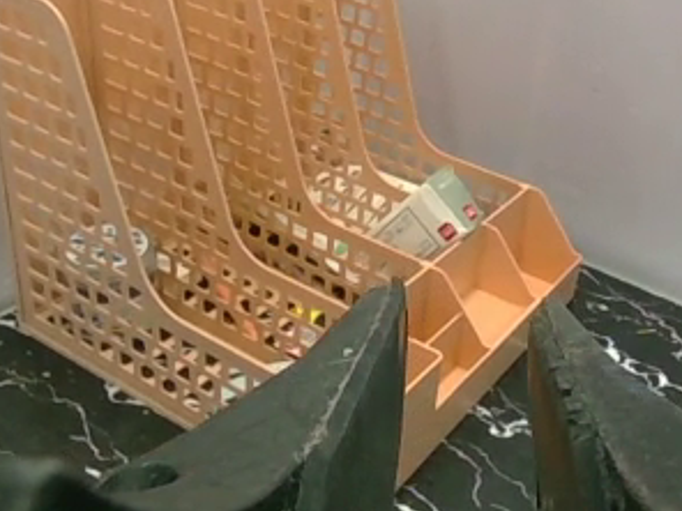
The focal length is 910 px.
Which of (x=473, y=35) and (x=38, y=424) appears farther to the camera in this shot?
(x=473, y=35)

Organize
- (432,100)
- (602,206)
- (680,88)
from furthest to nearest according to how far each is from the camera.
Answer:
(432,100) → (602,206) → (680,88)

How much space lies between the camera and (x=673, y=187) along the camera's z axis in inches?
31.41

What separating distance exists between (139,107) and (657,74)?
0.436 m

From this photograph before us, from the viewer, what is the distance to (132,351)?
652 millimetres

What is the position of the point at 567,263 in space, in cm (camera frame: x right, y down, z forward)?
(19.7, 0.7, 77.0)

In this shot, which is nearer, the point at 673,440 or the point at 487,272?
the point at 673,440

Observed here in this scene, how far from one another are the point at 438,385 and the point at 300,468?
1.892ft

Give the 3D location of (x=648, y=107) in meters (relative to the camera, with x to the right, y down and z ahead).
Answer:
(0.277, -0.134, 0.781)

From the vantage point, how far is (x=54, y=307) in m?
0.688

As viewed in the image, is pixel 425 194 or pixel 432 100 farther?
pixel 432 100

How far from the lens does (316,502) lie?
0.244ft

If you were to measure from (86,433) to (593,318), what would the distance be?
1.347 ft

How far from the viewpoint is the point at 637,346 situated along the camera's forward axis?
0.737m

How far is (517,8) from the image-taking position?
0.828 metres

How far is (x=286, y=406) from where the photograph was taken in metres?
0.097

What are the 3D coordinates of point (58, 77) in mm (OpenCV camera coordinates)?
(-169, -109, 570)

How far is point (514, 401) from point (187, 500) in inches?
24.73

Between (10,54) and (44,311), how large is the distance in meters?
0.200

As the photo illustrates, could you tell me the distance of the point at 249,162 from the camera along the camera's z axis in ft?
2.440

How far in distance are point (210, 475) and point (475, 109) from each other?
858 millimetres

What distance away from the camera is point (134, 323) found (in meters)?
0.635

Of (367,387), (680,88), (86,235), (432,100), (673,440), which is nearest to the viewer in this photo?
(673,440)
